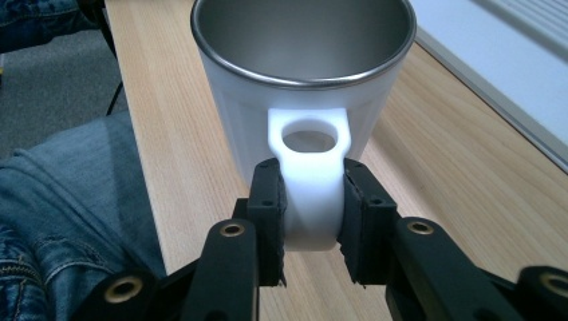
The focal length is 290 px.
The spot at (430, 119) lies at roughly 214 millimeters from the camera.
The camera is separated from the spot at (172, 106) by 222 millimeters.
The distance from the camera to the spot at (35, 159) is 289 millimeters.
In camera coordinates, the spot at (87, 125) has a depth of 334 millimeters.
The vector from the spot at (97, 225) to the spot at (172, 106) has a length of 137 millimeters.
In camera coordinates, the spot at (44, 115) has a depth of 1075 millimeters.
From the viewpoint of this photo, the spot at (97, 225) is 262 millimeters away.
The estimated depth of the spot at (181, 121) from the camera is 214 millimeters.
